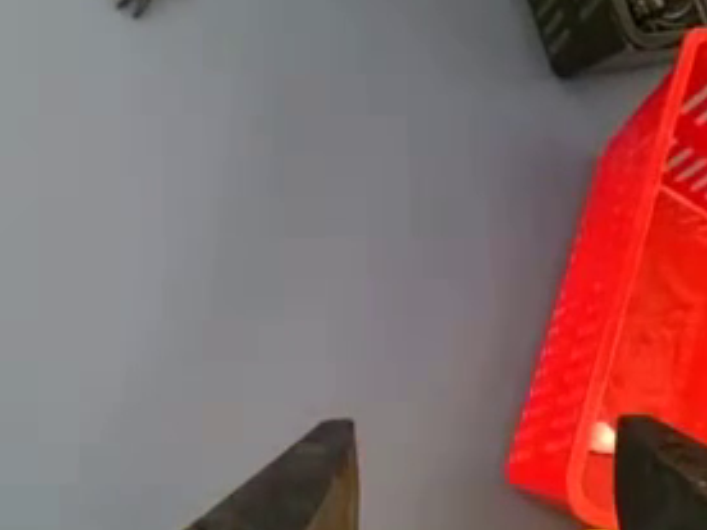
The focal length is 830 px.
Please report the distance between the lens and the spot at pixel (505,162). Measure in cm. 28.1
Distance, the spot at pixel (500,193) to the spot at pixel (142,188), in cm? 11.4
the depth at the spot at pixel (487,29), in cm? 29.4
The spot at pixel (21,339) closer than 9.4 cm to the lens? Nope
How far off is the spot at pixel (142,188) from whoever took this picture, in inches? 9.3
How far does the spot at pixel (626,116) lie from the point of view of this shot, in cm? 30.4
